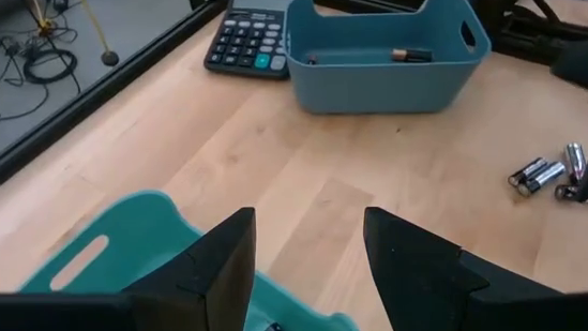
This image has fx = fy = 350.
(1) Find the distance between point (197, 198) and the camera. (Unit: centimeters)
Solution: About 34.3 centimeters.
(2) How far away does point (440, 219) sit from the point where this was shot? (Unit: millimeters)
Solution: About 323 millimeters.
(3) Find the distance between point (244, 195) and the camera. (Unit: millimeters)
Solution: About 343 millimeters.
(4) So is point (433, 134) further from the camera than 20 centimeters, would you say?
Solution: Yes.
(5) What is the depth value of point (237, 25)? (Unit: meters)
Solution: About 0.480 meters.
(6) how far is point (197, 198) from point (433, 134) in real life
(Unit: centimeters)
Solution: About 25.9 centimeters.
